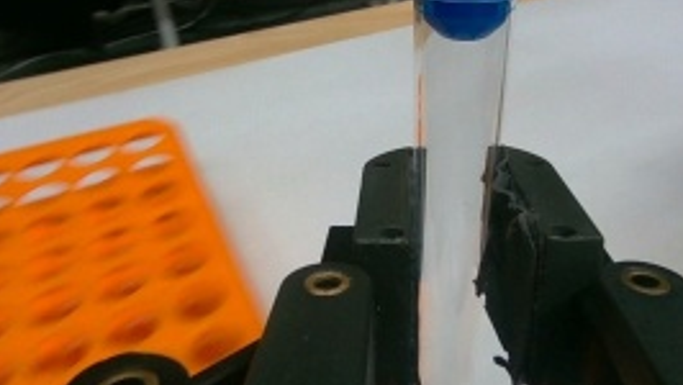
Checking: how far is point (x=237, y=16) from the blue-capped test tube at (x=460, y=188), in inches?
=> 83.1 in
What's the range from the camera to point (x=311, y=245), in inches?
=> About 11.3 in.
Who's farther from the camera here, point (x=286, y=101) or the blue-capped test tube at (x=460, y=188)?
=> Point (x=286, y=101) is the more distant one.
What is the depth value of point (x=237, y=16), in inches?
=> The depth is 80.8 in.
